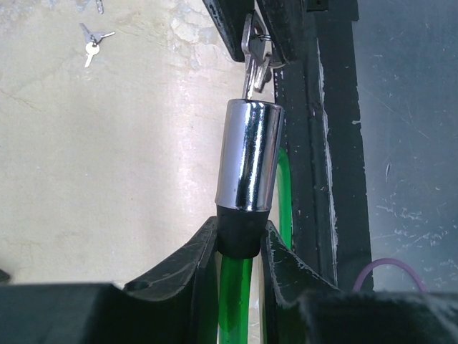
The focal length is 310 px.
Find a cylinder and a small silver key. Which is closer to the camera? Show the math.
Cylinder: at (254, 116), depth ≈ 10.6 cm
Small silver key: at (91, 48), depth ≈ 39.3 cm
Compare the depths: 10.6 < 39.3
Answer: cylinder
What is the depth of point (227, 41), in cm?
11.9
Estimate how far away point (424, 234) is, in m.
0.401
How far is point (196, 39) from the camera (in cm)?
40.8
